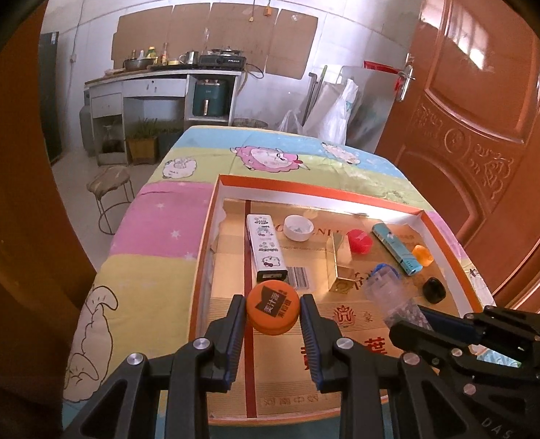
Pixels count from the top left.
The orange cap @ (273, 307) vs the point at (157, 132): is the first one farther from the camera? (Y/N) N
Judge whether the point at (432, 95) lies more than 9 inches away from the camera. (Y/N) Y
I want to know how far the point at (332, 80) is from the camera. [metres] 1.694
